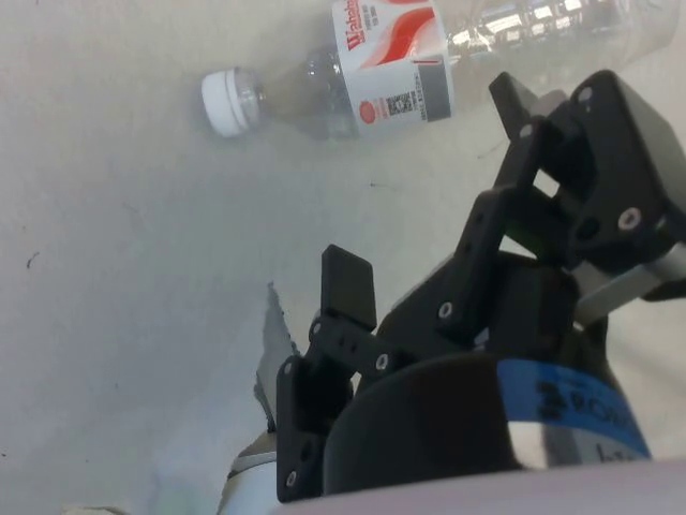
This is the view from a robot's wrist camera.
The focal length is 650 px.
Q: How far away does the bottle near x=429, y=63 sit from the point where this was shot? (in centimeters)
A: 29.7 cm
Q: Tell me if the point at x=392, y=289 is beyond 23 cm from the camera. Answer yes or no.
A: yes
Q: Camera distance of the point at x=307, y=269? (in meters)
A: 0.452 m
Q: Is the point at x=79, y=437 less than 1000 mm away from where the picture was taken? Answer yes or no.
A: yes
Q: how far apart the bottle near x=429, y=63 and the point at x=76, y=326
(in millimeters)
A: 315 mm
